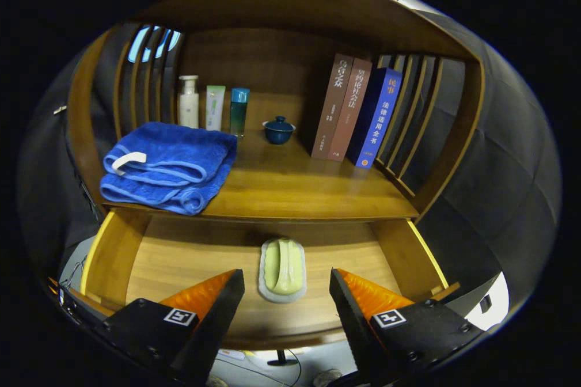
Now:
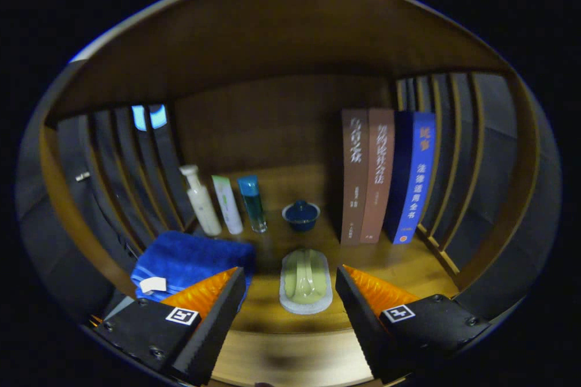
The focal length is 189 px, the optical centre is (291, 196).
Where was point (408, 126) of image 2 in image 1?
[381, 77]
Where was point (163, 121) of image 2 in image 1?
[177, 43]
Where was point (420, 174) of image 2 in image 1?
[384, 109]
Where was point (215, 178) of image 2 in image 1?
[210, 87]
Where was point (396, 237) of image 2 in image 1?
[358, 160]
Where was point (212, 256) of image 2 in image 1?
[199, 138]
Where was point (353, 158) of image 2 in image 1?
[336, 84]
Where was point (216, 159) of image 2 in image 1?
[210, 78]
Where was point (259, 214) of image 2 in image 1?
[242, 121]
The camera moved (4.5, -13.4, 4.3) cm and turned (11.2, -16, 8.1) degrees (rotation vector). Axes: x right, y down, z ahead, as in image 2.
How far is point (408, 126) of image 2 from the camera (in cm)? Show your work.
In image 1: (381, 77)
Lens distortion: too large to triangulate
Depth ≈ 21.6 cm
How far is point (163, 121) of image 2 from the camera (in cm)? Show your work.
In image 1: (177, 43)
Lens distortion: too large to triangulate
Depth ≈ 32.7 cm
